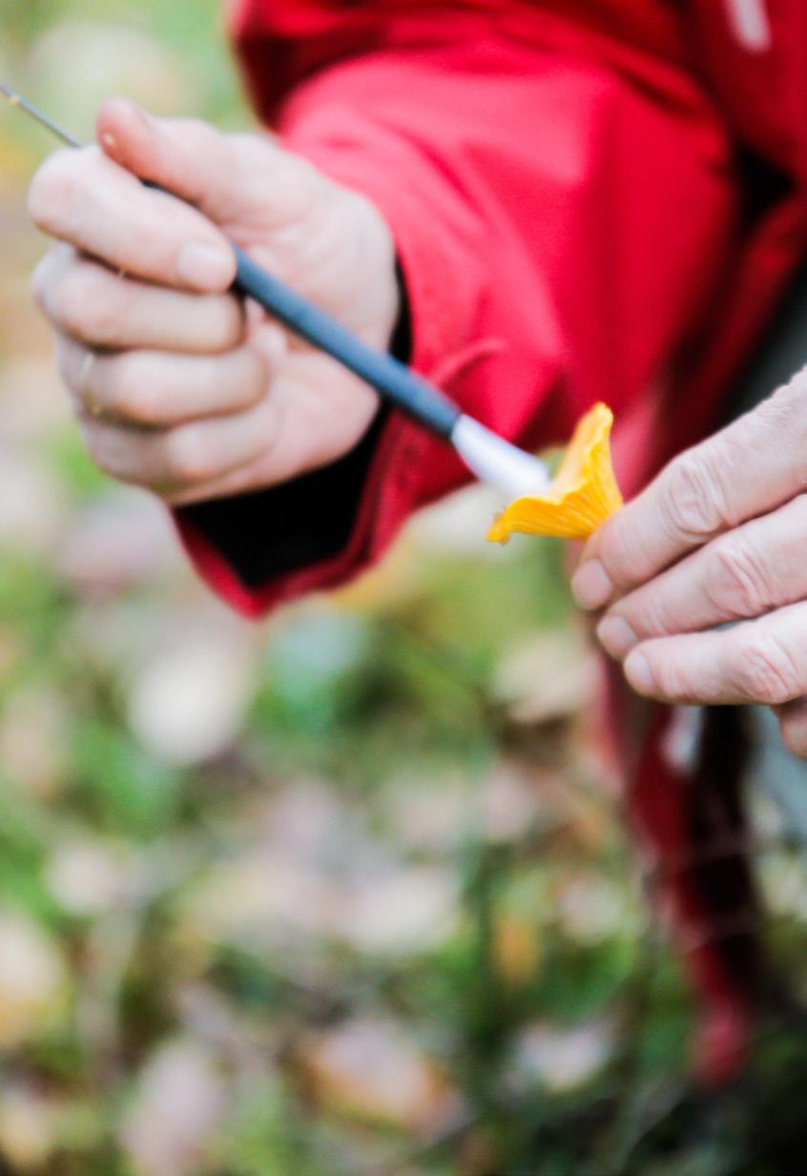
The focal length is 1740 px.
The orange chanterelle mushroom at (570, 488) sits 396 millimetres from the camera.
